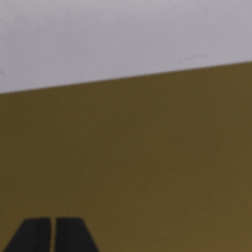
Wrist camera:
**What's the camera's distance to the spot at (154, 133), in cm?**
33.7 centimeters.

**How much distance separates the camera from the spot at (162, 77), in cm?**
32.0 centimeters.

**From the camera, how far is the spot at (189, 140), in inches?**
13.4 inches.

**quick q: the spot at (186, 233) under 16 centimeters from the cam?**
No.

